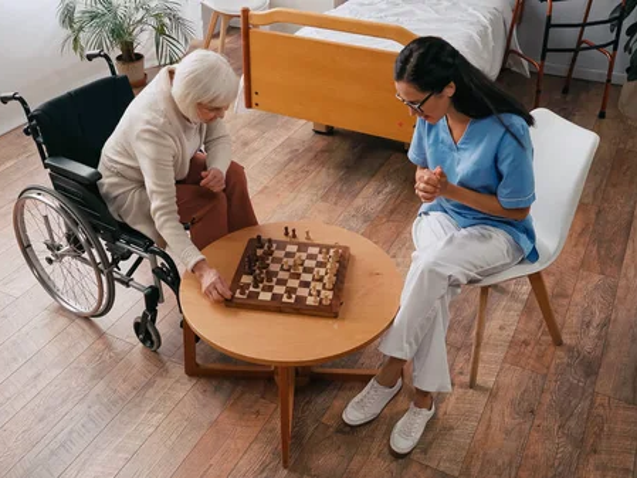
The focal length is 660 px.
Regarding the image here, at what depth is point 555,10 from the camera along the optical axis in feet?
12.9

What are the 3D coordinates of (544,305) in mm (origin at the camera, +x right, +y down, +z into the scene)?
(688, 204, 2045)

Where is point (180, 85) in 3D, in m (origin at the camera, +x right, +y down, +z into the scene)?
(-0.36, -0.40, 1.71)

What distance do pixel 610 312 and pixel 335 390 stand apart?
1027mm

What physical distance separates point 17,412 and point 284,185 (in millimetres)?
1522

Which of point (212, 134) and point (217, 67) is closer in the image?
point (217, 67)

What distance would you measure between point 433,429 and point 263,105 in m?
1.79

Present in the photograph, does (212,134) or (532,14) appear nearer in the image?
(212,134)

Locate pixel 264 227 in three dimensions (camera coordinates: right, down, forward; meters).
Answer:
(-0.16, -0.03, 1.98)

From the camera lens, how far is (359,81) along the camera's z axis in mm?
2783

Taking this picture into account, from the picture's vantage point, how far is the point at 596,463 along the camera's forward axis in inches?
71.7

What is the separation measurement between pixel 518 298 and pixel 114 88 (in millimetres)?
1569

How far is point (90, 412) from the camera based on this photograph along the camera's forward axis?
6.28 ft

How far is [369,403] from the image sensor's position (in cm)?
189

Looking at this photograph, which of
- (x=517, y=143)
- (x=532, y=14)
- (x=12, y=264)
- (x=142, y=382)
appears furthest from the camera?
(x=532, y=14)

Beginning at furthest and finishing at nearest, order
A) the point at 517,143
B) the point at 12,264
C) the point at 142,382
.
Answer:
the point at 12,264 > the point at 142,382 > the point at 517,143

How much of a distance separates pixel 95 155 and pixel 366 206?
4.04 feet

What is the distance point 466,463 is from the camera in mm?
1812

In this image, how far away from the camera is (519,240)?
1.77 m

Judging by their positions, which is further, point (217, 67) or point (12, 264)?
point (12, 264)

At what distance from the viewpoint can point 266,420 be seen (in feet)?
6.26

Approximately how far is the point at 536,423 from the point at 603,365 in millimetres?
355

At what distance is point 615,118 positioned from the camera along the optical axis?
3613mm
